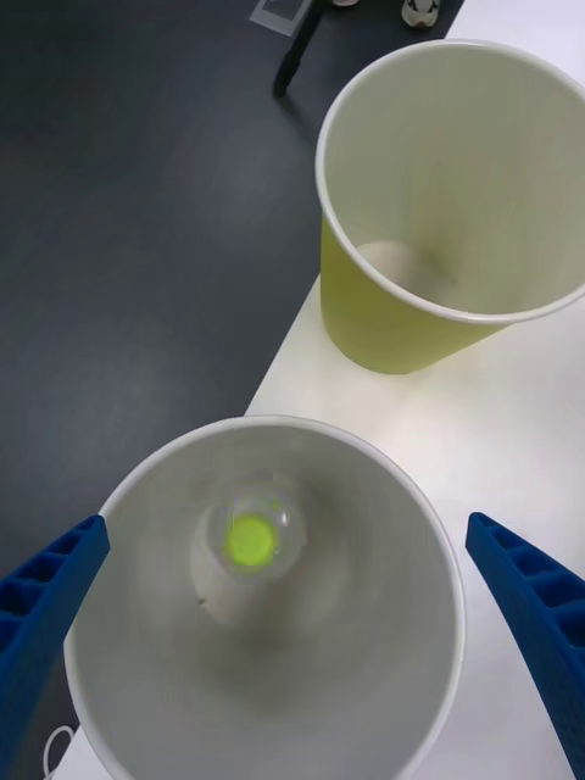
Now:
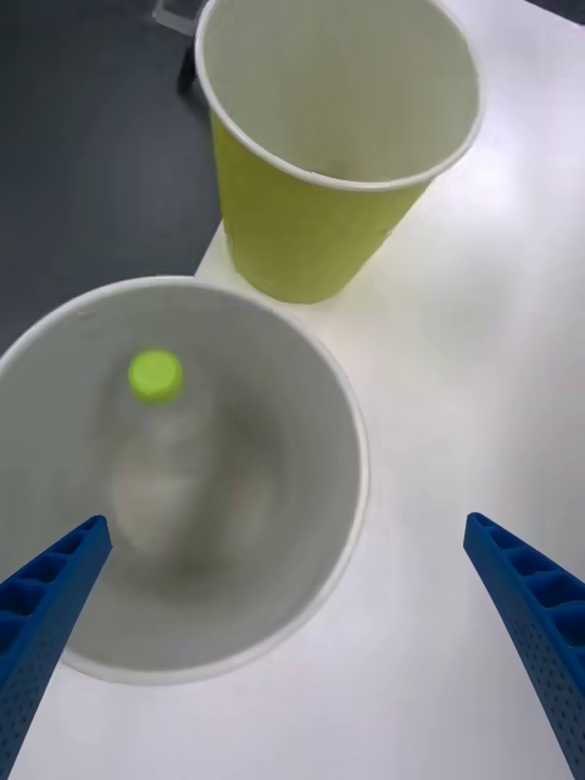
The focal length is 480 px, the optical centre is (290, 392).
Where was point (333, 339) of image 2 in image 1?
[421, 414]
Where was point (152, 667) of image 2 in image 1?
out of view
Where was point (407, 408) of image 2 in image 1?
[493, 495]
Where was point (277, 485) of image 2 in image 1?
[352, 571]
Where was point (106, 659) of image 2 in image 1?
out of view
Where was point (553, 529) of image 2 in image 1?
out of view
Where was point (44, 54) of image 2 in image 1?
[147, 58]
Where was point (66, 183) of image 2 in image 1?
[158, 188]
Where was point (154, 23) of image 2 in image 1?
[251, 23]
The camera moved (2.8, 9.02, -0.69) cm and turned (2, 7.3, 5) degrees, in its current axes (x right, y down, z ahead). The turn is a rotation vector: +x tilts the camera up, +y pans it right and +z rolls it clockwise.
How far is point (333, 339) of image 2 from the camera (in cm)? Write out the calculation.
Same point in image 1: (421, 414)
Lens distortion: small
Corrected for the turn = (421, 414) rotated by (-2, -7.3, -5) degrees = (359, 421)
Shift in y = 421 - 339 = 82 px
Pixels from centre = 421 - 392 = 29 px
Depth = (focal length * move down - pixels from centre * move ahead) / shift = (480 * 9.02 - 29 * (-0.69)) / 82 = (4329.6 - (-20.01)) / 82 = 4349.61 / 82 = 53.0 cm
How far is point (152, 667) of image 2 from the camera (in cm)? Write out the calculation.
Same point in image 1: out of view, so can't triangulate
Depth by eye ~ 22.4 cm
